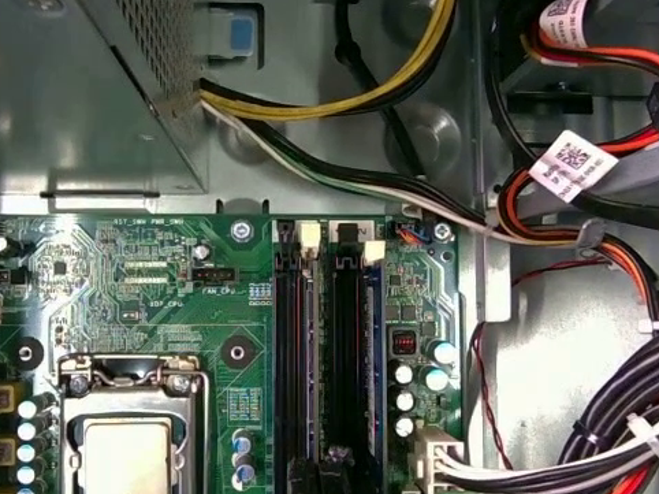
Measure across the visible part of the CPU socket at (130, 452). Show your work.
Physical size ≈ 5.0 cm
Edge pixels: (60, 452), (207, 452)
Size in the image = 207 - 60 = 147 px
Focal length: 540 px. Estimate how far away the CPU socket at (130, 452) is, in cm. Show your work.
Depth = focal length · physical size / size in the image = 540 · 5.0 / 147 = 18.4 cm
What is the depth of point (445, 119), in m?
0.210
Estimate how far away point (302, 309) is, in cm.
18.2
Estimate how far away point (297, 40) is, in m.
0.211
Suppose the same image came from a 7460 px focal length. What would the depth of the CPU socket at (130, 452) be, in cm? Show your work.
Depth = focal length · physical size / size in the image = 7460 · 5.0 / 147 = 253.7 cm
